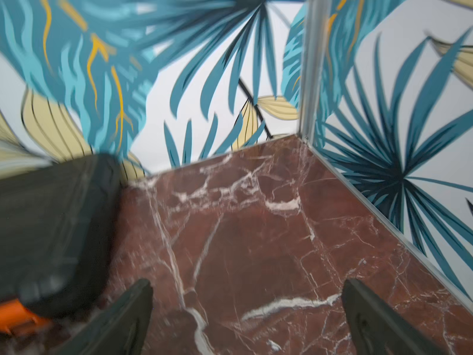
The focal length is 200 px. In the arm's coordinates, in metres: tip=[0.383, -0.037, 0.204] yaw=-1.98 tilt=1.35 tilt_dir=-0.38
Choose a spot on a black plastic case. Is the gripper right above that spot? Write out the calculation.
Black plastic case: pixel (42, 216)
Spot straight below the gripper: below the picture
Error right in the picture ≈ -0.318 m
Error up in the picture ≈ 0.147 m
Picture right, in the arm's axes = (cos(yaw), sin(yaw)) = (cos(-1.98), sin(-1.98)) = (-0.398, -0.917)
Picture up, in the arm's axes = (-sin(yaw), cos(yaw)) = (0.917, -0.398)
Move = error right * picture right + error up * picture up = -0.318 * (-0.398, -0.917) + 0.147 * (0.917, -0.398) = (0.261, 0.233) m
Goal = tip + move = (0.383, -0.037) + (0.261, 0.233) = (0.644, 0.196) m
Length of the move = sqrt(0.261^2 + 0.233^2) = 0.350 m
Lined up (within 0.02 m)? 0.350 >= 0.02, so no
